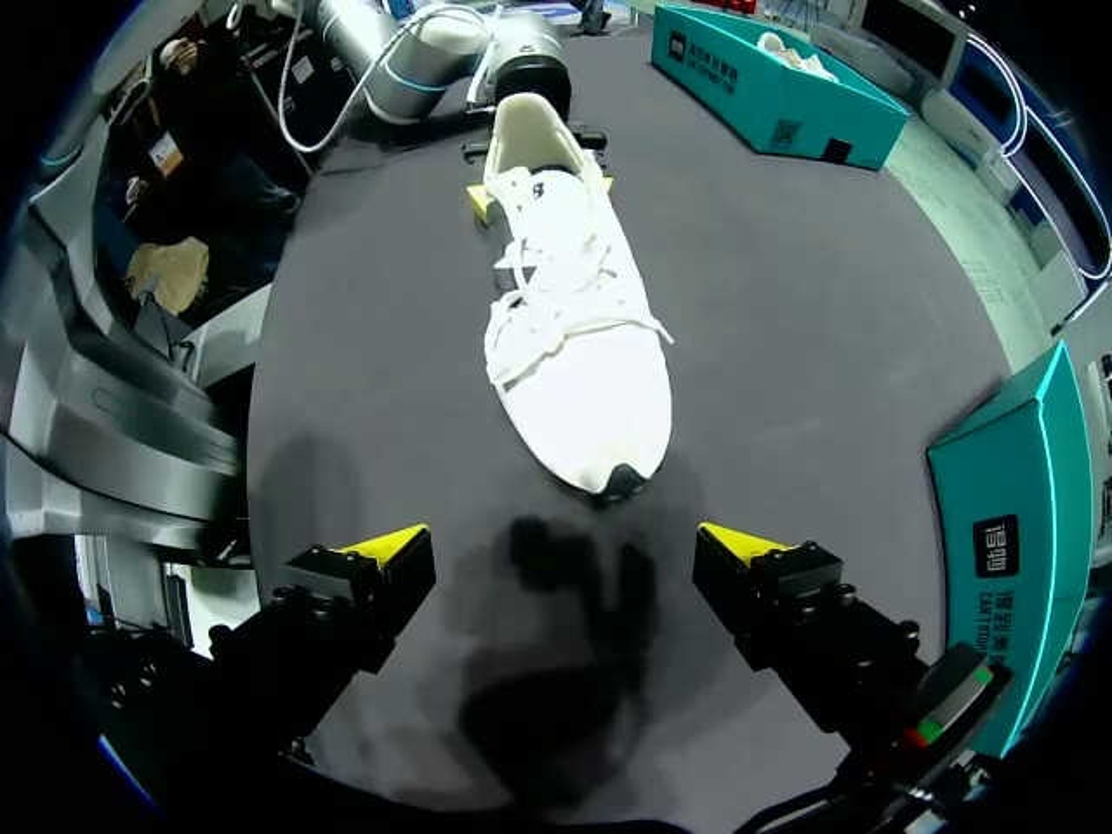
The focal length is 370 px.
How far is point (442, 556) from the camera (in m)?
0.22
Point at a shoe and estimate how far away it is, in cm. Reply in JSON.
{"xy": [577, 372], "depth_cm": 19.1}
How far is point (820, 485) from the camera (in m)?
0.22
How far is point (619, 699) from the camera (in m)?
0.18
